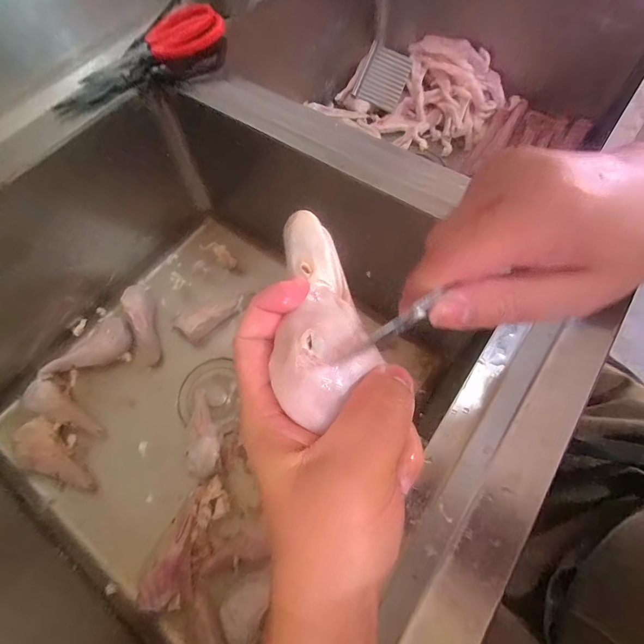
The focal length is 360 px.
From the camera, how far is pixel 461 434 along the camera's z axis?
0.258m

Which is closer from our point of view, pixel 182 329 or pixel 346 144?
pixel 346 144

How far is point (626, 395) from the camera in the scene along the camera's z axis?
1.458 ft

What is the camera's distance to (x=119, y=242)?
0.552 meters

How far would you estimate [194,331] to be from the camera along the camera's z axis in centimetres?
54.2

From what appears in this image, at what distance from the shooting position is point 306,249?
0.197m

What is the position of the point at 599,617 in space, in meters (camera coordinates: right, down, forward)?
(0.208, 0.221, 0.273)

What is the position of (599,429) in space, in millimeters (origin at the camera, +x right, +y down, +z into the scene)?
(323, 125, 425)

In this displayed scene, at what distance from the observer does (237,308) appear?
56.4 cm

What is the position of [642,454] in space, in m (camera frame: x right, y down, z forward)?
(0.357, 0.147, 0.406)

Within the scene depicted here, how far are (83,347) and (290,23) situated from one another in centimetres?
63.1

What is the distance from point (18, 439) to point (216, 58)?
55.4 cm

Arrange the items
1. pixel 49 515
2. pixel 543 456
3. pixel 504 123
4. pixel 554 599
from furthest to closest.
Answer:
pixel 504 123
pixel 49 515
pixel 554 599
pixel 543 456

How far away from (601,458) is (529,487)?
24.9 centimetres

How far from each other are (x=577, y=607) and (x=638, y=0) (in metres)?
0.847

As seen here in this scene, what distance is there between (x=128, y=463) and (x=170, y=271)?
0.294 m

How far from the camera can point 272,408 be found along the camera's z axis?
158mm

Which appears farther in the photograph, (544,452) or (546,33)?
(546,33)

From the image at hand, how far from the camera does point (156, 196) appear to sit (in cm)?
56.1

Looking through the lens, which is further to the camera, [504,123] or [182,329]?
[504,123]

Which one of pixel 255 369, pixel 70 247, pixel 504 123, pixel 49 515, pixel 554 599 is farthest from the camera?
pixel 504 123

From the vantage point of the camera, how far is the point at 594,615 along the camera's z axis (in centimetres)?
27.9

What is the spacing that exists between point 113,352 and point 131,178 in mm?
254
